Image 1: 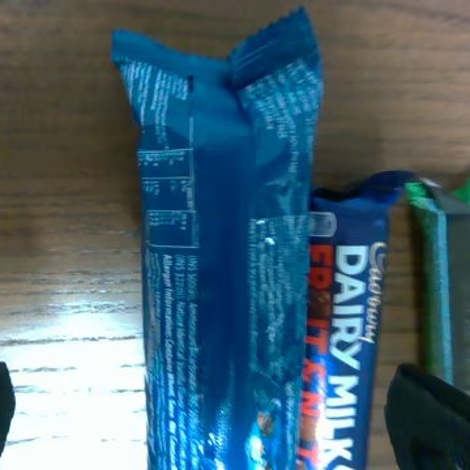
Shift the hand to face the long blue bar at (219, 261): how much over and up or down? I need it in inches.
right 0.3 and up 0.9

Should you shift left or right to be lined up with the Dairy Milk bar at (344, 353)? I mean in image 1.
right

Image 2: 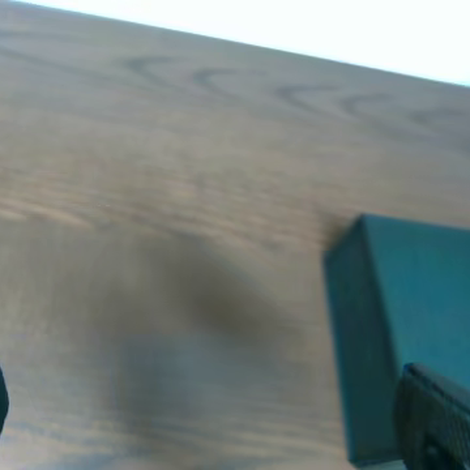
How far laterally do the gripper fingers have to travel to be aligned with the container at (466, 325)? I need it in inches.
right 7.6

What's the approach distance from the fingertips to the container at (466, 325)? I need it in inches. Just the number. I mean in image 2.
6.8

